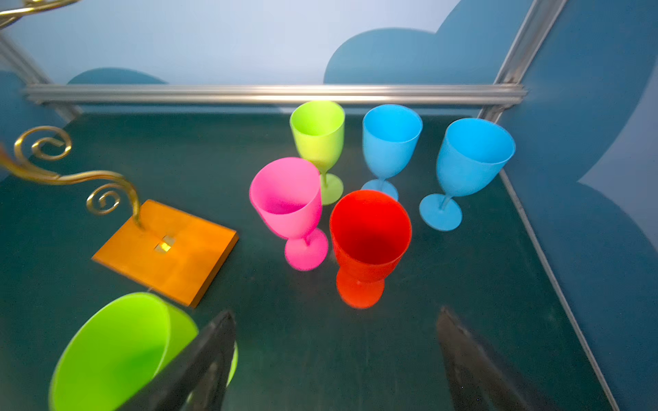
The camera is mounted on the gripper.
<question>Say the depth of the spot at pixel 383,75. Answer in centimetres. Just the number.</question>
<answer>56.3</answer>
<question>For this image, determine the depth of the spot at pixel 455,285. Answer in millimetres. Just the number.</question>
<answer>356</answer>
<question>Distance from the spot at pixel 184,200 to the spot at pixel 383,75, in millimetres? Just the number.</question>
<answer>520</answer>
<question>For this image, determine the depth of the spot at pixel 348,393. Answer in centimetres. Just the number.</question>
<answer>28.8</answer>
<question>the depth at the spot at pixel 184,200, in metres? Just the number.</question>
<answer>0.476</answer>
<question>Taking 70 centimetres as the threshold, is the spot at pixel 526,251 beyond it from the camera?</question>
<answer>no</answer>
